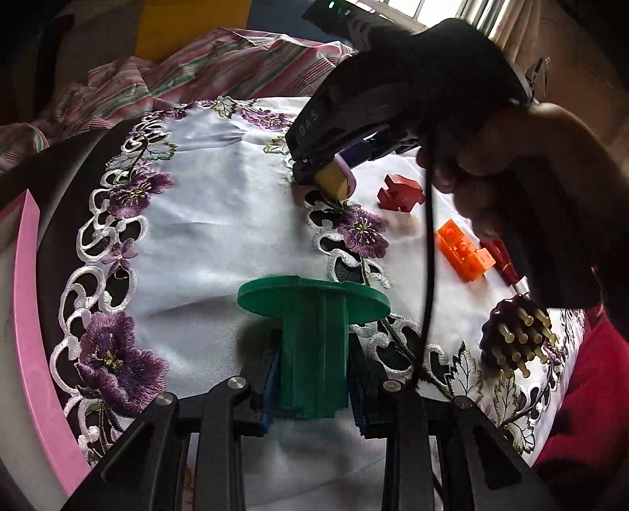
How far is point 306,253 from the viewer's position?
0.16 metres

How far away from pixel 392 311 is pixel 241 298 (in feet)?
0.32

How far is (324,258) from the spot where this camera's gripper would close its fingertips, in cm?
5.5

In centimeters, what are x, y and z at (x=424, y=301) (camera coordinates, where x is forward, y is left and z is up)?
(15.6, -7.9, -1.8)

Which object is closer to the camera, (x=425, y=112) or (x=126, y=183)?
(x=425, y=112)

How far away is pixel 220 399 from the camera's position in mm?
65

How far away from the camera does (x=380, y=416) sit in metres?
0.06

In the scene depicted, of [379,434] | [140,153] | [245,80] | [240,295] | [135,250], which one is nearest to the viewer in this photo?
[379,434]

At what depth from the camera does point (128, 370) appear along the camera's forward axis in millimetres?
86

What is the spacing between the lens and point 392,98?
7.4 cm

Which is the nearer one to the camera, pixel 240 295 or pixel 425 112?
pixel 425 112

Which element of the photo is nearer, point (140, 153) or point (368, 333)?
point (368, 333)

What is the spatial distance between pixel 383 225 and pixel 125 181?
234 millimetres

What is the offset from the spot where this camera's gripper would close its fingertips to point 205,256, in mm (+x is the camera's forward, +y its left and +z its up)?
(6, 65, 46)

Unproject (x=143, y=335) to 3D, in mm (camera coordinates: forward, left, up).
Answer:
(99, 86, -31)

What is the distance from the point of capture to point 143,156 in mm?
176

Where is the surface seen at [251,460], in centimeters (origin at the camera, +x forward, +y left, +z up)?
(8.1, 2.7, -8.1)

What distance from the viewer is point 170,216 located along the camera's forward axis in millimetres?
146

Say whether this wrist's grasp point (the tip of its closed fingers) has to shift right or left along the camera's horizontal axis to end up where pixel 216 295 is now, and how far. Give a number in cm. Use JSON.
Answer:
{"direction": "left", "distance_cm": 5.2}

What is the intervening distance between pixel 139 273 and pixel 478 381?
0.23 meters

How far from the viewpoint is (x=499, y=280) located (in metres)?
0.21

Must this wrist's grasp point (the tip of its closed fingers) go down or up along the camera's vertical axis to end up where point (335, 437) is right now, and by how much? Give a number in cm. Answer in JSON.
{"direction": "down", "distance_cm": 4.3}

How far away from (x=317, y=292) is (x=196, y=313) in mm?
67

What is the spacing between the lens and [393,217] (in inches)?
8.34

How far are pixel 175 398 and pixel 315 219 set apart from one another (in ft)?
0.49

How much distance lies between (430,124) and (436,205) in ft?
0.68

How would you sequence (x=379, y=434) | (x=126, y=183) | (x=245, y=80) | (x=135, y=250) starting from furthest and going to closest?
(x=245, y=80), (x=126, y=183), (x=135, y=250), (x=379, y=434)
